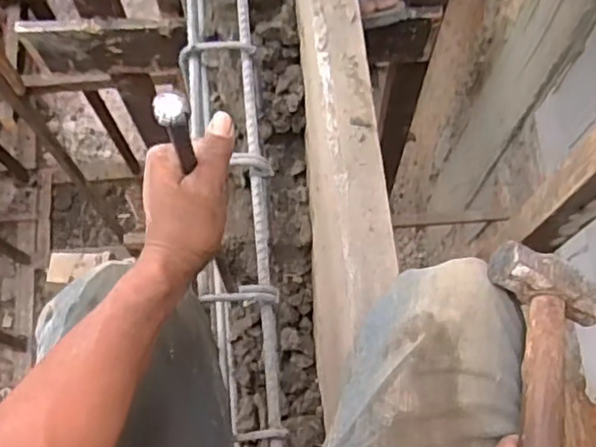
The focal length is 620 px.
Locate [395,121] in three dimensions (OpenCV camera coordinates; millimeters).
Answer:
(243, -247, 1569)

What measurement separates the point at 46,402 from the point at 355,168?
36.6 cm

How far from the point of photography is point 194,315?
0.557 metres

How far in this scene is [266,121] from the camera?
794mm

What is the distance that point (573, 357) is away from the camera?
2074 millimetres

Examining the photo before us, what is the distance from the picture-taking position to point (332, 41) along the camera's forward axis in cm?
66.4

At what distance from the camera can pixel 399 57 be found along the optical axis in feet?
4.145

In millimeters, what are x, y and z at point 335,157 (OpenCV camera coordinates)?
(37, -62, 618)

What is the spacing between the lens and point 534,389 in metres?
0.437

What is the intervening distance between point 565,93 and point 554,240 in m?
1.474

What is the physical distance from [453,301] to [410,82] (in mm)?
1071

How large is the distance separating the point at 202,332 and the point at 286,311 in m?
0.324

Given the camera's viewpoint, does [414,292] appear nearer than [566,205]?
Yes

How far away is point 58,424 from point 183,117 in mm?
193

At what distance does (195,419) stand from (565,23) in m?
1.977

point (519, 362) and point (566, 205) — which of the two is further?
point (566, 205)

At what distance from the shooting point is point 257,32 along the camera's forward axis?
0.785 m

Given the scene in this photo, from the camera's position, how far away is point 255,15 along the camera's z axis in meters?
0.797

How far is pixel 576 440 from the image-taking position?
2065 millimetres

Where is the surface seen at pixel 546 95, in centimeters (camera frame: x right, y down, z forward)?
(87.0, -43.7, 220.5)
